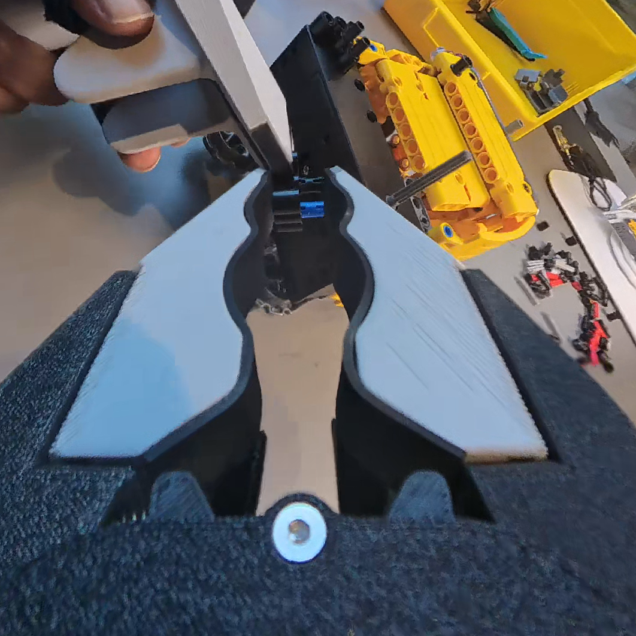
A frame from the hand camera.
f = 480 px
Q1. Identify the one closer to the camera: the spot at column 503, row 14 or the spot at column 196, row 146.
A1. the spot at column 196, row 146

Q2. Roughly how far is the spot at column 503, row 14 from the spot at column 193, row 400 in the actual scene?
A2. 72.8 centimeters

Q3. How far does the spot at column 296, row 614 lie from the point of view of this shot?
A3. 5.2 centimeters

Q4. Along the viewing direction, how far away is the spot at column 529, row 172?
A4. 47.0 centimeters

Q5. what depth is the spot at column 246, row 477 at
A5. 21.6 centimeters

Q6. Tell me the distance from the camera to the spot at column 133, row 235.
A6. 22.2 centimeters

